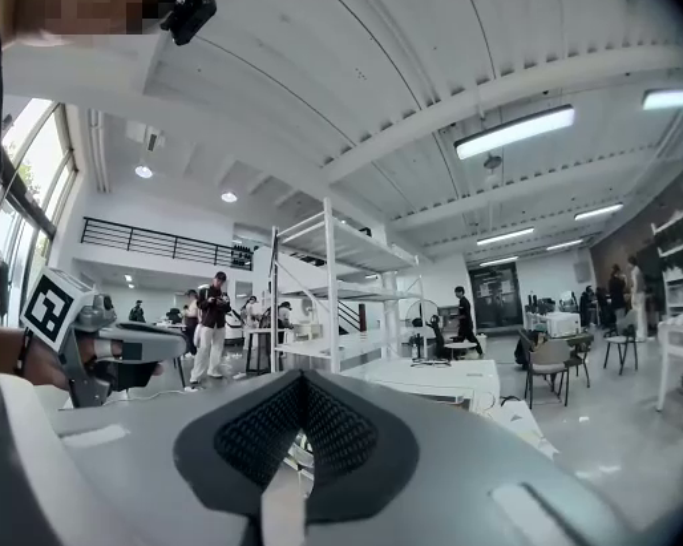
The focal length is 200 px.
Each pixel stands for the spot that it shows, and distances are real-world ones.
spatial distance the spot at (324, 114) to the spot at (283, 112) = 0.37 meters
larger camera distance the spot at (452, 174) or the spot at (283, 112) = the spot at (452, 174)
viewer distance to the spot at (219, 203) = 5.63 meters
camera distance difference the spot at (452, 328) vs the spot at (433, 209) = 1.71 meters
viewer distance to the spot at (324, 114) = 1.51 meters
distance from camera to the spot at (324, 96) = 1.32 meters
